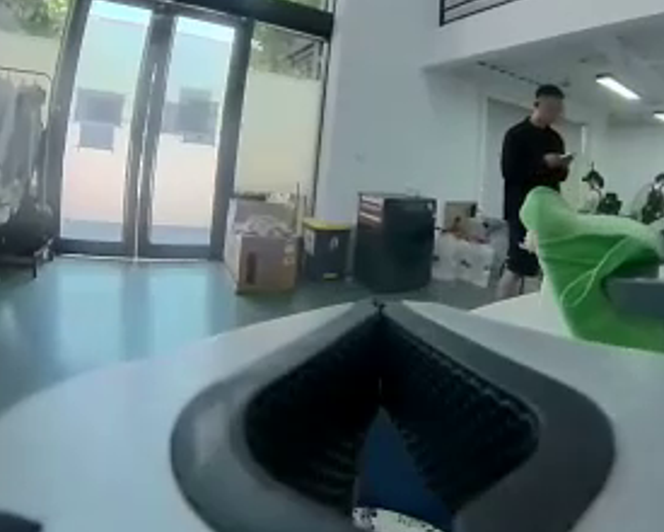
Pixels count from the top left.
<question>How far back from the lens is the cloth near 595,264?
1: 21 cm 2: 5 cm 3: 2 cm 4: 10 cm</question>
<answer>1: 21 cm</answer>
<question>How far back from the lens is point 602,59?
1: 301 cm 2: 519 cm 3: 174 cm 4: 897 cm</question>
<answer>1: 301 cm</answer>
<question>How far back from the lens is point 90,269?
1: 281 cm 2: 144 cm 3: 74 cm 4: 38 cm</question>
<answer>1: 281 cm</answer>
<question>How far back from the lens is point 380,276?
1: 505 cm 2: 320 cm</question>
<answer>2: 320 cm</answer>
